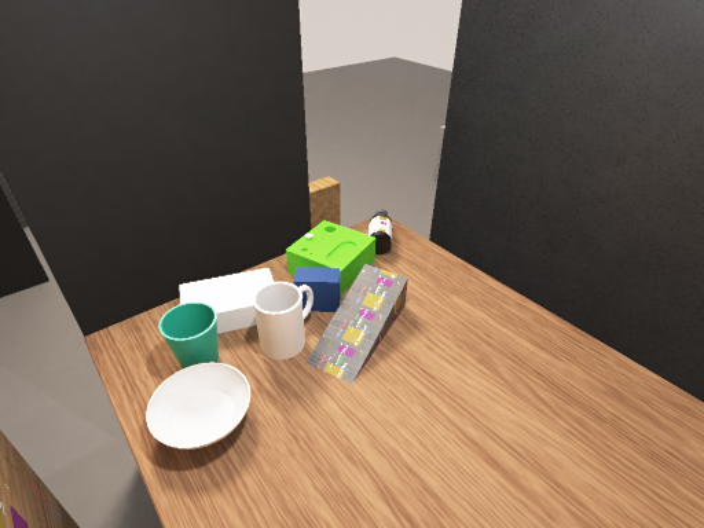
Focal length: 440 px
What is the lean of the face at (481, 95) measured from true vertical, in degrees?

0

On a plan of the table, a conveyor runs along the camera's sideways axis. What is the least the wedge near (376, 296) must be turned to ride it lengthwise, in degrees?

61

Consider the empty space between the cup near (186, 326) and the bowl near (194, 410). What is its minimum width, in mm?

11

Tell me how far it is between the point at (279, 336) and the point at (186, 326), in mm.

149

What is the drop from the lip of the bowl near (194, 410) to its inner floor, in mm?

31

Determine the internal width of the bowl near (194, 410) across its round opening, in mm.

127

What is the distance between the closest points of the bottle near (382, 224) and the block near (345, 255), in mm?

12

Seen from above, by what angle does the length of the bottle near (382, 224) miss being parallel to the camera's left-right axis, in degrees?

85

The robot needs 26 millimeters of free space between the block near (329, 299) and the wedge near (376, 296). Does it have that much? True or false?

False

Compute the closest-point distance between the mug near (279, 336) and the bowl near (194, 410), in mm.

65

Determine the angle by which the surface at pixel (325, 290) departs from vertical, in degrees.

0

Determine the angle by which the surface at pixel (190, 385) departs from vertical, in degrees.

42

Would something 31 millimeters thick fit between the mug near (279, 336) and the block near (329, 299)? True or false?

False

